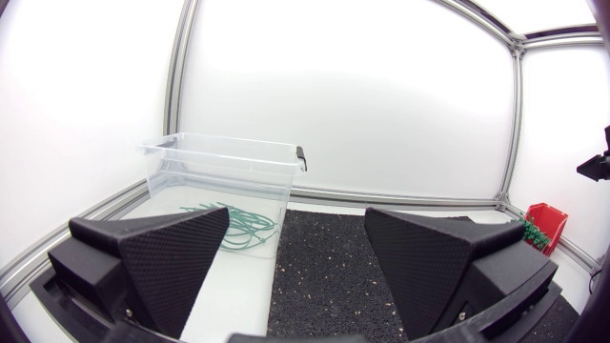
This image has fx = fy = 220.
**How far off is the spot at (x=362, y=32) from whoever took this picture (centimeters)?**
54.9 cm.

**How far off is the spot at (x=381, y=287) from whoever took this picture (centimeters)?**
26.6 cm.

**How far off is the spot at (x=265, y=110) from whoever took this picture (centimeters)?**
59.9 cm.

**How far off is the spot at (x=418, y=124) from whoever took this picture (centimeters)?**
60.4 cm.

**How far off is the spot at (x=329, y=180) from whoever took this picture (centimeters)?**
64.1 cm.

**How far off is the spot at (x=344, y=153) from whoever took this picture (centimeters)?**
62.5 cm.

